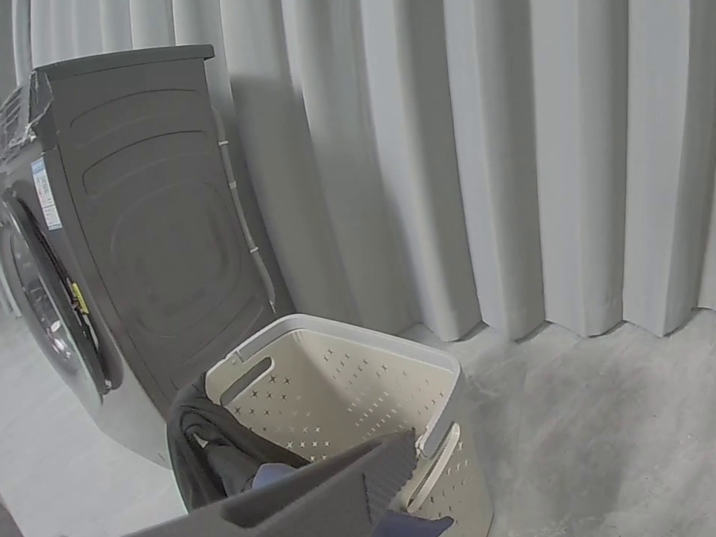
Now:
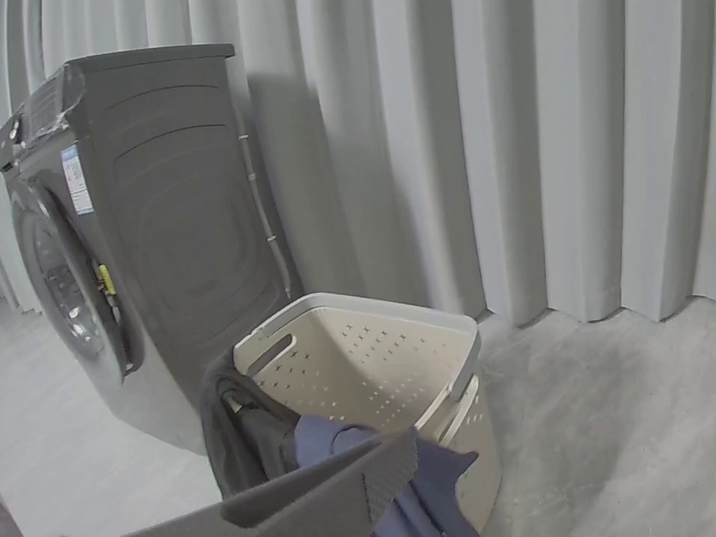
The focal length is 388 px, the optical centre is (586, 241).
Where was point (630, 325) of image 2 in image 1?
[632, 340]
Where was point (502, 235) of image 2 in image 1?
[496, 247]
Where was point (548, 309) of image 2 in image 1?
[546, 322]
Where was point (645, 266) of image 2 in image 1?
[649, 278]
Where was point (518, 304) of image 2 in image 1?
[514, 317]
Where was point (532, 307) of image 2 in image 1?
[529, 320]
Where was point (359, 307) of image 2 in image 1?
[340, 333]
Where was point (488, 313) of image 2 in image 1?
[483, 326]
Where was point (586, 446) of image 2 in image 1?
[585, 474]
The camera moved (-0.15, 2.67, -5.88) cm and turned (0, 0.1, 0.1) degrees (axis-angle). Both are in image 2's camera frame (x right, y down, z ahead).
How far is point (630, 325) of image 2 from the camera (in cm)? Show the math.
Same point in image 1: (632, 340)
Lens distortion: small
With the camera's turn undone = (632, 340) rotated by (0, -0.1, -0.1) degrees = (631, 340)
Shift in y = 340 − 325 = 15 px
Pixels from centre = 340 − 241 = 99 px
Depth = (focal length × move down − pixels from centre × move ahead) ÷ shift = (388 × 2.67 − 99 × (-5.88)) ÷ 15 = (1035.96 − (-582.12)) ÷ 15 = 1618.08 ÷ 15 = 107.9 cm
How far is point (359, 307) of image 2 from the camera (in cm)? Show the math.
Same point in image 1: (340, 333)
Lens distortion: too large to triangulate
Depth by eye ≈ 58.3 cm
